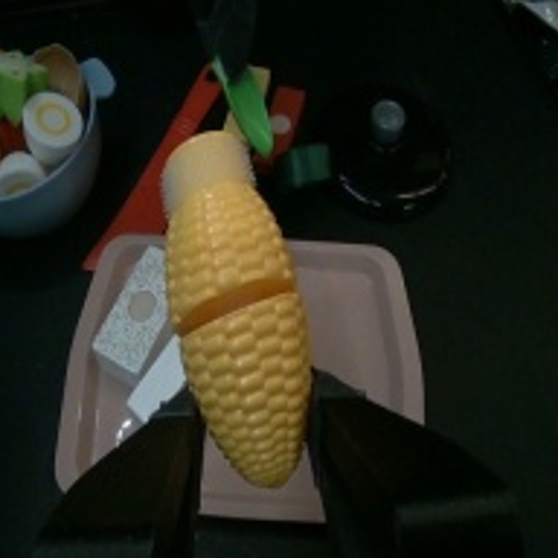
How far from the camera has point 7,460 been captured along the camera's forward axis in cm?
24.3

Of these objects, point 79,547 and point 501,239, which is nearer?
point 79,547

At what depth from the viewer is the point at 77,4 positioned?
0.43 meters

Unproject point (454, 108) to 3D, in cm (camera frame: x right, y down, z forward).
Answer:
(13.8, -10.0, 37.8)

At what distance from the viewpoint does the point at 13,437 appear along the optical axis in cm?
24.9

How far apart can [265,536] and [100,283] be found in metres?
0.15

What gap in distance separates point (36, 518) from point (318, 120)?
0.901 ft

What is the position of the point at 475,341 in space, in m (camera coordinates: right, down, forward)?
(0.120, 0.029, 0.288)

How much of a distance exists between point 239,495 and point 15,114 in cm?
22.2

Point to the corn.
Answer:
(242,324)

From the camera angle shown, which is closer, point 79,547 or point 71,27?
point 79,547

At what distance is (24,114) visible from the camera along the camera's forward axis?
10.75 inches

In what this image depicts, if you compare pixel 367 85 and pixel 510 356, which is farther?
pixel 367 85

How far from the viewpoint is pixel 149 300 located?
269mm

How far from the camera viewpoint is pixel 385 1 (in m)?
0.44

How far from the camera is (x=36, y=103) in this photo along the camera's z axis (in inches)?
10.96

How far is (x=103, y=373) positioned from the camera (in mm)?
268

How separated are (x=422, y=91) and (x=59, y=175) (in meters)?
0.28
